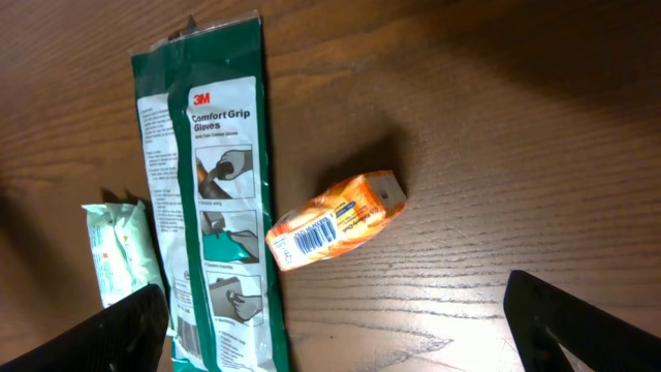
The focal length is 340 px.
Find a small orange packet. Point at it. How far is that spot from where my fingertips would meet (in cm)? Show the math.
Where the fingertips would meet: pixel (326, 307), depth: about 9.5 cm
Small orange packet: pixel (324, 228), depth: about 17.7 cm
Ahead = object depth - fingertip depth = 17.7 - 9.5 = 8.2 cm
Right of the fingertips: about -0.1 cm
Down from the fingertips: about -1.2 cm
Distance = sqrt(ahead^2 + right^2 + down^2) = sqrt(8.2^2 + (-0.1)^2 + (-1.2)^2) = 8.3 cm
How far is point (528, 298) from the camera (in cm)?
8.4
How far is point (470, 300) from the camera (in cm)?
20.2
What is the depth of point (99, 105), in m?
0.320
